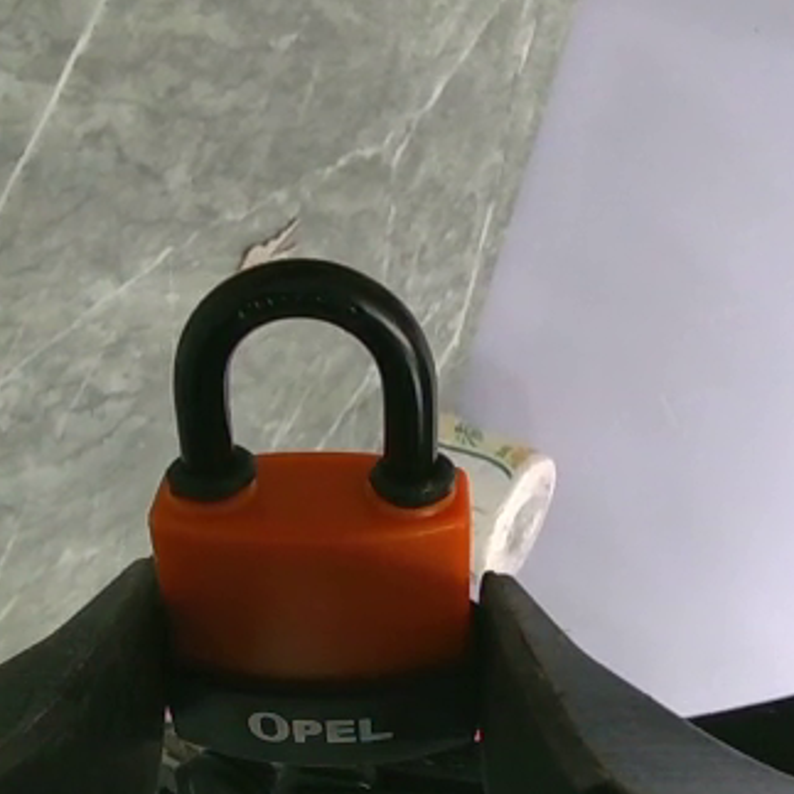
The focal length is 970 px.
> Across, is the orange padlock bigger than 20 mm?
Yes
